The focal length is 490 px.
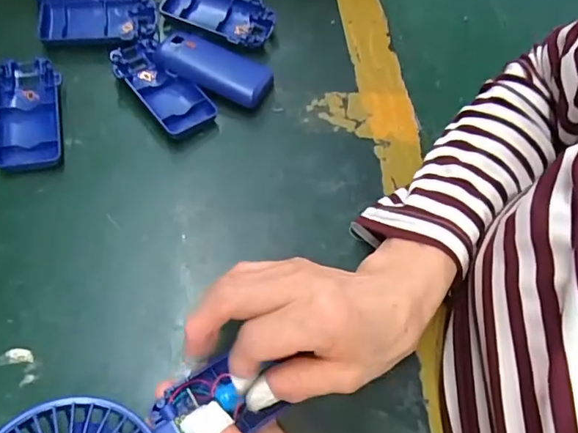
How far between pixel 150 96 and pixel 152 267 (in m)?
0.146

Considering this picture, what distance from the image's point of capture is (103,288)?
320mm

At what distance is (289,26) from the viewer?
0.445 metres

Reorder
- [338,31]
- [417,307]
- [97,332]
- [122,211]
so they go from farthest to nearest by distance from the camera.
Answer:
[338,31] > [122,211] > [97,332] > [417,307]

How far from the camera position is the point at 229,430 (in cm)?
23.6

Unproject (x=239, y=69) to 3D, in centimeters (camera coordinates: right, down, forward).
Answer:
(-4.0, -11.8, 39.6)

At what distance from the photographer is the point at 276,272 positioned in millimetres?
262

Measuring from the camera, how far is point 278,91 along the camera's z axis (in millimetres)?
403

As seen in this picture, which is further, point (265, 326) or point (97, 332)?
point (97, 332)

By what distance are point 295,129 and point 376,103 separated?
0.074 metres

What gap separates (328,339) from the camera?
233mm

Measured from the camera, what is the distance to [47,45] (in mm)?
400

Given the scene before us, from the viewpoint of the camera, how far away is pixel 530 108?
33.4cm

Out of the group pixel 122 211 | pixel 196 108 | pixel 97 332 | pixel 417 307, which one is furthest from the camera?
pixel 196 108

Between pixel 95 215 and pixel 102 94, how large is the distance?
0.110 meters

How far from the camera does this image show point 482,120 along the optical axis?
34.3 centimetres

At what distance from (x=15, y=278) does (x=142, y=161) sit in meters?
0.119

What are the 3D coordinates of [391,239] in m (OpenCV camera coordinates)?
(0.063, 0.014, 0.312)

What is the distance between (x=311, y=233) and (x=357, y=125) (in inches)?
4.06

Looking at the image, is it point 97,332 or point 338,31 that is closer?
point 97,332

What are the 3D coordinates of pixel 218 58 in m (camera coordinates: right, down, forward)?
(-0.057, -0.128, 0.397)

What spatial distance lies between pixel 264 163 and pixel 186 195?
65 millimetres
